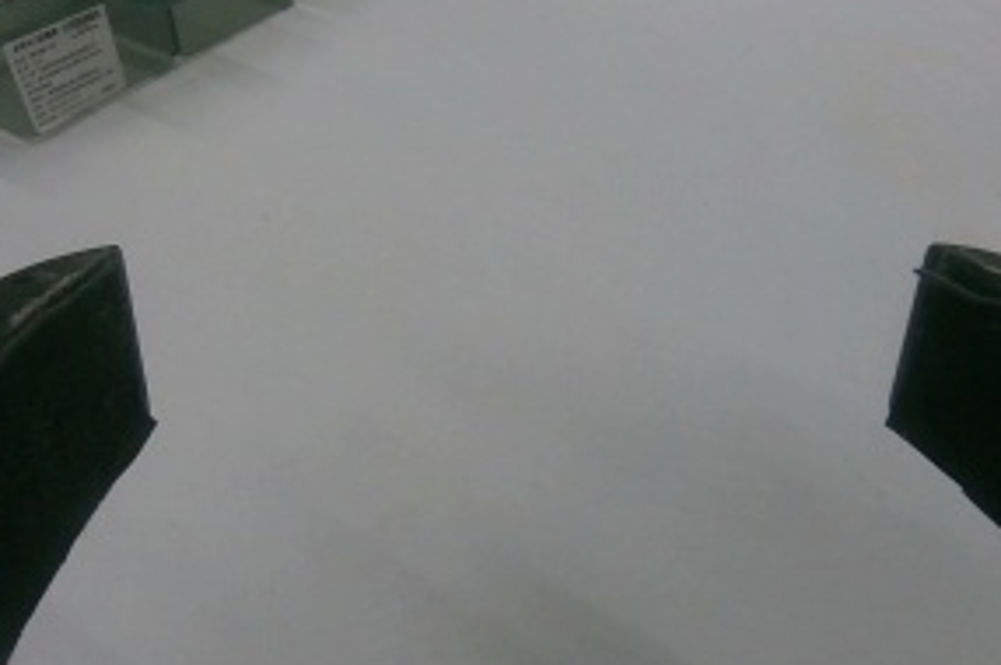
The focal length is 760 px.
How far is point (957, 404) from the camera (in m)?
0.080
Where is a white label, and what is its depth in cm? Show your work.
Pixel: (61, 57)
Endpoints: (18, 90), (112, 51)
Span in the image = √((112 - 18)² + (90 - 51)²) = 102 px
Actual span ≈ 3.2 cm
Depth = focal length × actual span / span in the image = 760 × 3.2 / 102 = 23.8 cm
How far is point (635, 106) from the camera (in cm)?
25.9
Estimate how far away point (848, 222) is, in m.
0.217
